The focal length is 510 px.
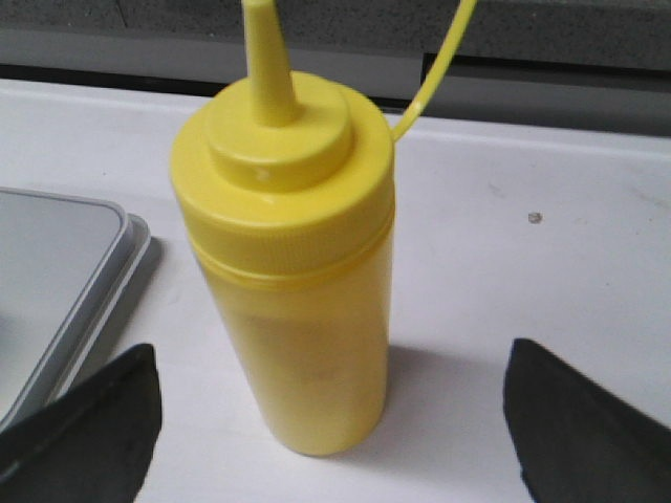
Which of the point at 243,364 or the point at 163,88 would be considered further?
the point at 163,88

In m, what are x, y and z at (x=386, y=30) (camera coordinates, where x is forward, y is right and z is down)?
(0.347, 0.036, -0.140)

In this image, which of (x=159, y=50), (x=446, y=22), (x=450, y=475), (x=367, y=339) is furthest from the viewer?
(x=159, y=50)

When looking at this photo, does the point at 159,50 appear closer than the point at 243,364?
No

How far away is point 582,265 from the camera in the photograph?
0.303 meters

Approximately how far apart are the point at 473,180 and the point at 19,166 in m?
0.329

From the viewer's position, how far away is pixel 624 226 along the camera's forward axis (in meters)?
0.320

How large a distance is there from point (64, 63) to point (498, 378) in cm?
42.6

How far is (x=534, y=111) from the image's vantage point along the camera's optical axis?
386 mm

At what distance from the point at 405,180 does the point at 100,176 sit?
0.218 m

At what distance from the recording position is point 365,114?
140mm

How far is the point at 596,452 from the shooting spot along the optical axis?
8.1 cm

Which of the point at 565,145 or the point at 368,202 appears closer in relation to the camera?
the point at 368,202

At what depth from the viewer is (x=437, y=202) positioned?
341 millimetres

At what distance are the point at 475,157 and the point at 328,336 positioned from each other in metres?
0.249

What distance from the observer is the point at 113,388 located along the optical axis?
0.302ft

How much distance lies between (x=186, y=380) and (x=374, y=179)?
7.40 inches

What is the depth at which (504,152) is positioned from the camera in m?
0.369

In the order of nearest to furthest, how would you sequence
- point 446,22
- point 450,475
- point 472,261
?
point 450,475
point 472,261
point 446,22

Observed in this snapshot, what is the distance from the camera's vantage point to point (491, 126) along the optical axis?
388 mm

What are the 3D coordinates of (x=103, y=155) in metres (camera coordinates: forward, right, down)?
(0.388, -0.171, -0.063)

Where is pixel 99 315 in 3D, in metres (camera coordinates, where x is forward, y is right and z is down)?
(0.274, -0.123, 0.040)

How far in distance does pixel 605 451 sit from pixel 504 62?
336 millimetres
